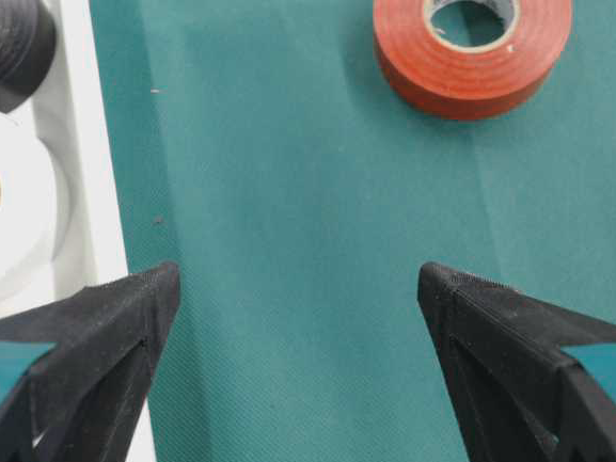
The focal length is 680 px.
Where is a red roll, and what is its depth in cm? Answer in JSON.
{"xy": [452, 80], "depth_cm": 24.8}
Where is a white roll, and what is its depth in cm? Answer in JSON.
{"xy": [5, 186], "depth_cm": 25.6}
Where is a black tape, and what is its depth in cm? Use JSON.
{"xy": [5, 74], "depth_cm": 27.1}
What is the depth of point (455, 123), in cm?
26.6
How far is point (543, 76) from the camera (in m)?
0.25
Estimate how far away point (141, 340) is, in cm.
14.4
